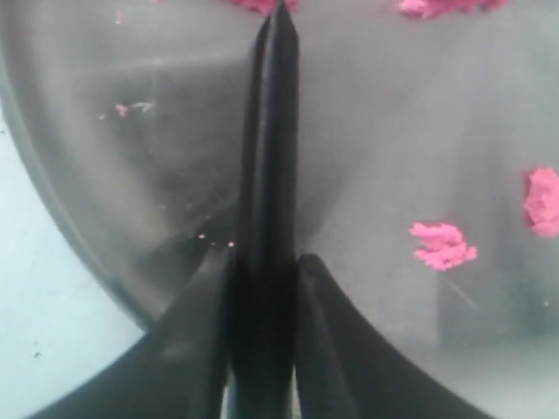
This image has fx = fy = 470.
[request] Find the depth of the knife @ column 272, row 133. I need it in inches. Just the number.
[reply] 4.4
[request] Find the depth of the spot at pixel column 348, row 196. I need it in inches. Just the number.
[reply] 5.1
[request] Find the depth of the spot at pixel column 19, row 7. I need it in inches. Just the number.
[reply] 4.2
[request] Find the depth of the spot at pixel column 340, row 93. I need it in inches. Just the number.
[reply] 4.8
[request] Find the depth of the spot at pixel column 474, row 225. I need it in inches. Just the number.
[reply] 5.3
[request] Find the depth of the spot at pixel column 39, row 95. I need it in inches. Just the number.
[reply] 4.4
